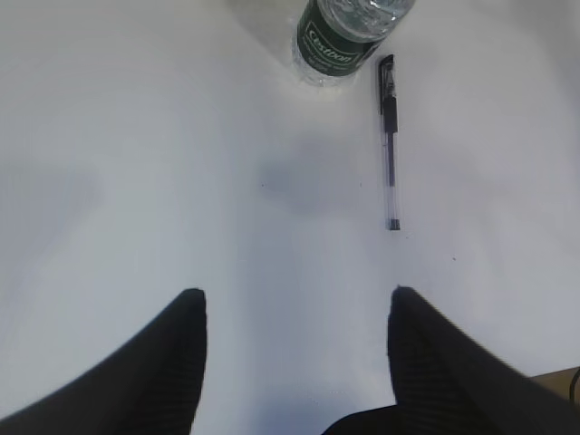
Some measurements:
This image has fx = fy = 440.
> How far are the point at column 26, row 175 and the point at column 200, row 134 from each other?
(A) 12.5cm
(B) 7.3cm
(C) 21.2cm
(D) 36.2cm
A
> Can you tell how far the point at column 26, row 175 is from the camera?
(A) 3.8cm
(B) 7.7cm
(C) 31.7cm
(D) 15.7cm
C
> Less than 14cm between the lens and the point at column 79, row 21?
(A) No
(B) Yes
A
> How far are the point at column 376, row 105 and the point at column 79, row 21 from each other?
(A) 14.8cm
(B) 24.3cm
B
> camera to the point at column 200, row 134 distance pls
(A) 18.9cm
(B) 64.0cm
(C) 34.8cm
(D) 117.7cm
C
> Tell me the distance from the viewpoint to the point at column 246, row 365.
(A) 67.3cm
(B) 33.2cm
B
